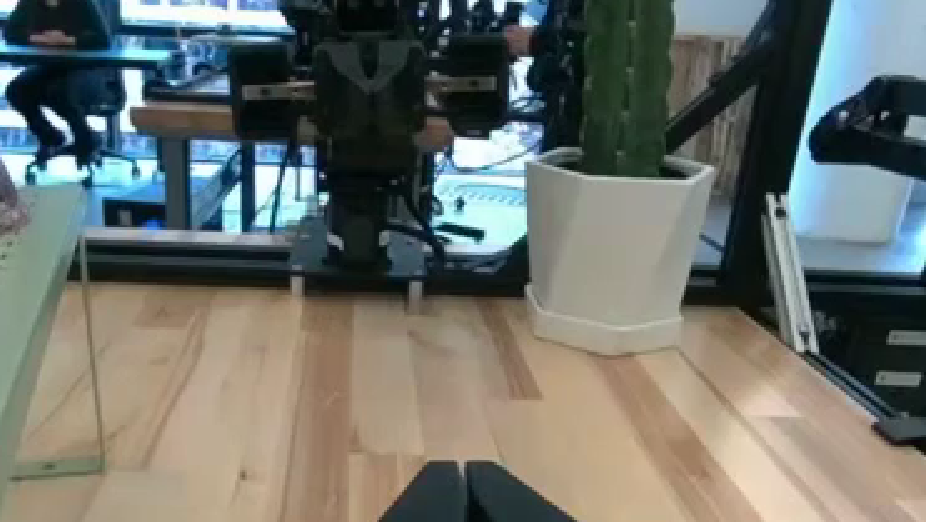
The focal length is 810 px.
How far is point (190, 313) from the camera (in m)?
0.700
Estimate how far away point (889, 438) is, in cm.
53.9
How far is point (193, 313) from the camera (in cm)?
70.0
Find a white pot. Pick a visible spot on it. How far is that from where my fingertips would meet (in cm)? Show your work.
Where the fingertips would meet: pixel (466, 504), depth ≈ 11.0 cm
White pot: pixel (612, 226), depth ≈ 61.5 cm
Ahead = object depth - fingertip depth = 61.5 - 11.0 = 50.5 cm
Right of the fingertips ≈ 15.8 cm
Down from the fingertips ≈ -12.3 cm
Distance = √(ahead² + right² + down²) = √(50.5² + 15.8² + (-12.3)²) = 54.3 cm
